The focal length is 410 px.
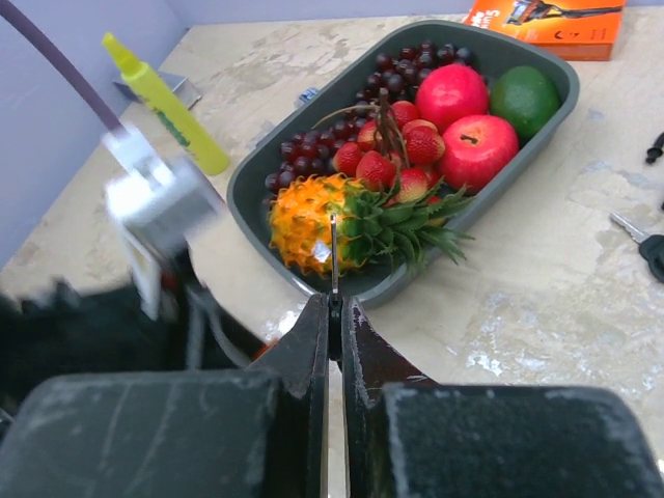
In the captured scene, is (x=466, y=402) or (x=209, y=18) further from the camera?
(x=209, y=18)

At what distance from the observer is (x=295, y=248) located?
15.04 inches

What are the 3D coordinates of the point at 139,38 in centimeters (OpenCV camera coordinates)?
(-39.1, -42.2, 78.6)

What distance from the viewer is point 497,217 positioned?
0.414m

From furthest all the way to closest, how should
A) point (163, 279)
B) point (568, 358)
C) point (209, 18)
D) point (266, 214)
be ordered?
point (209, 18), point (266, 214), point (568, 358), point (163, 279)

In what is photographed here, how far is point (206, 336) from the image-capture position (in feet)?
0.686

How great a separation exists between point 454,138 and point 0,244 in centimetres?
72.1

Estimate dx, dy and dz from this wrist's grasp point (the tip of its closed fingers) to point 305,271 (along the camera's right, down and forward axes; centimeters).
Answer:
(-3.2, -0.2, 24.6)

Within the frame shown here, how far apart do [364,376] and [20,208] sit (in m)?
0.808

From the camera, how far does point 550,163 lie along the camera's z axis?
0.424 metres

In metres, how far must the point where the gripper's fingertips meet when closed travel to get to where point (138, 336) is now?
0.117

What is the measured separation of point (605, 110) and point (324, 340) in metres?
0.474

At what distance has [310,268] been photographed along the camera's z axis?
0.392 m

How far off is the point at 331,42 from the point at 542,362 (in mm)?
565

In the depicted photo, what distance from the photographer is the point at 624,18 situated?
19.06 inches

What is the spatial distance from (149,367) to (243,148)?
17.53 inches

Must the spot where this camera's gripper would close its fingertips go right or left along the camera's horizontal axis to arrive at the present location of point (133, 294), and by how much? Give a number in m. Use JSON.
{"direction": "left", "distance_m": 0.106}

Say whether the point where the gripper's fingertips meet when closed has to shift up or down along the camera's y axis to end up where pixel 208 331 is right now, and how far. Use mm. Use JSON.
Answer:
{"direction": "down", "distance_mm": 21}

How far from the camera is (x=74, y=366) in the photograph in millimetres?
198

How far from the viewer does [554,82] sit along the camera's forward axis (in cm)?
40.4

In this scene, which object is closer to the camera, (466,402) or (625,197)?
(466,402)

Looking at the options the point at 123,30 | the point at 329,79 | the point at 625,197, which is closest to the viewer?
the point at 625,197

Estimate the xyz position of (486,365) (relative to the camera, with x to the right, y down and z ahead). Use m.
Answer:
(0.126, 0.095, 0.352)

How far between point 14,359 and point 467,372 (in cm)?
31.5

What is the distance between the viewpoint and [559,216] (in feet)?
1.290

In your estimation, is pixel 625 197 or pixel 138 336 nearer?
pixel 138 336

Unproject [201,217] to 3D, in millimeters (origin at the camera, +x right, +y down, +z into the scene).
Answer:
(-68, -19, 200)
